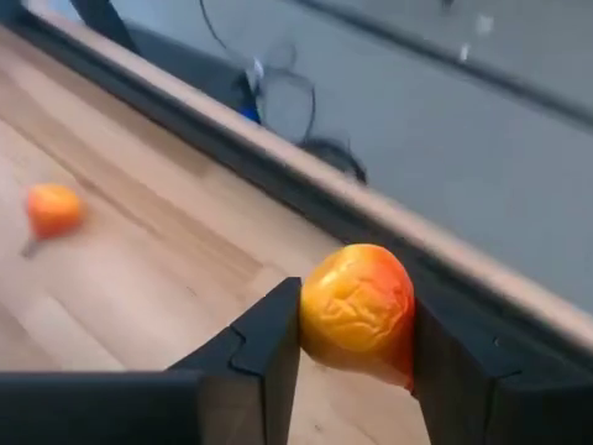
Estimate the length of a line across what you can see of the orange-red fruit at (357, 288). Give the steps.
Physical size ≈ 3.0 cm
Edges: (355, 372), (359, 243)
Size in pixels = √((359 − 355)² + (372 − 243)²) = 129 px
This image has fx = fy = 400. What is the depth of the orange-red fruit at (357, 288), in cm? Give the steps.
Distance from the camera = focal length × physical size ÷ size in pixels = 400 × 3.0 ÷ 129 = 9.3 cm
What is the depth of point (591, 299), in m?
1.080
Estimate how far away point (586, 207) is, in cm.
118.5
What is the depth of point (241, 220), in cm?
25.9
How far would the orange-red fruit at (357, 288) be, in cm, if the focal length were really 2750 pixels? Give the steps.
Distance from the camera = focal length × physical size ÷ size in pixels = 2750 × 3.0 ÷ 129 = 64.0 cm
